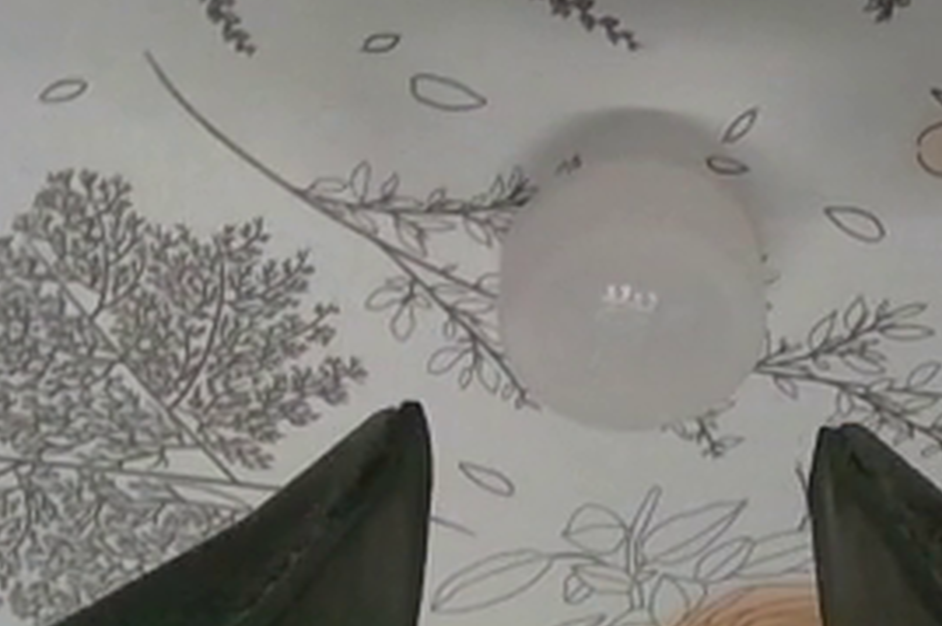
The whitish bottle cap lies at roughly 7 inches from the camera.
